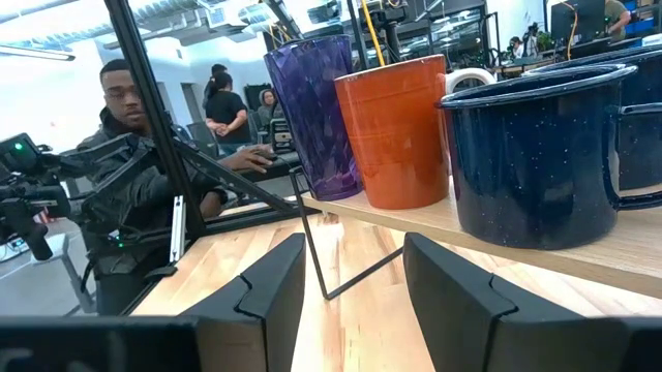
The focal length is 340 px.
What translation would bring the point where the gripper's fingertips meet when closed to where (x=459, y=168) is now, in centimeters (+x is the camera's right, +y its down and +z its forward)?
(7.1, -3.0, 10.0)

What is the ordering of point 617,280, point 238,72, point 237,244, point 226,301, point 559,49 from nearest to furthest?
point 226,301
point 617,280
point 237,244
point 559,49
point 238,72

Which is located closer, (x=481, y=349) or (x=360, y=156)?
(x=481, y=349)

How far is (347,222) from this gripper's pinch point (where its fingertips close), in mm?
582

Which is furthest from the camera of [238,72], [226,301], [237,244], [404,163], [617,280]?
[238,72]

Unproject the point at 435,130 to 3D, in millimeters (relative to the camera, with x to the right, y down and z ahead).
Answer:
(88, -47, 277)

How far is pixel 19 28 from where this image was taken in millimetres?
3522

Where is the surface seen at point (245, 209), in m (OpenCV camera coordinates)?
(-0.220, 0.056, 0.878)

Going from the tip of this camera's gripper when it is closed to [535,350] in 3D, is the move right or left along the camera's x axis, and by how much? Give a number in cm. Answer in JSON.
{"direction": "right", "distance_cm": 2.2}

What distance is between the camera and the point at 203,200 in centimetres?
82.7

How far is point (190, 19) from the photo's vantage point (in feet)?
13.783

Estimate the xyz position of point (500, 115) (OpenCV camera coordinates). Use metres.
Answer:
(0.089, -0.038, 0.174)

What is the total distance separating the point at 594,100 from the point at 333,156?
219 mm

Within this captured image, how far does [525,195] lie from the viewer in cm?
18.4

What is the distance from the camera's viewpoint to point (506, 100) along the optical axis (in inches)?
6.56

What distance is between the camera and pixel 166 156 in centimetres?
73.8

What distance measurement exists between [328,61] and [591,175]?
8.99 inches

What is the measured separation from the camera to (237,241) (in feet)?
2.403

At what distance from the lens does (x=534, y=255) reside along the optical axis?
192 millimetres

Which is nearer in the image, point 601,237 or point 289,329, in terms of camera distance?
point 289,329

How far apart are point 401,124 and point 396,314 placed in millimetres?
238

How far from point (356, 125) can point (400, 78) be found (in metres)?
0.052

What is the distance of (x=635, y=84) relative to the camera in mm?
218

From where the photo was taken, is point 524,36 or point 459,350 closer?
point 459,350

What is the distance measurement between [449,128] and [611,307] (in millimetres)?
298

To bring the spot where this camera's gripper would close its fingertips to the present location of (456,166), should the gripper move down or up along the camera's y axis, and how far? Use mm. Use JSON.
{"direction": "up", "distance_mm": 32}

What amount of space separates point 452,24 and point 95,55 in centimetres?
427.6
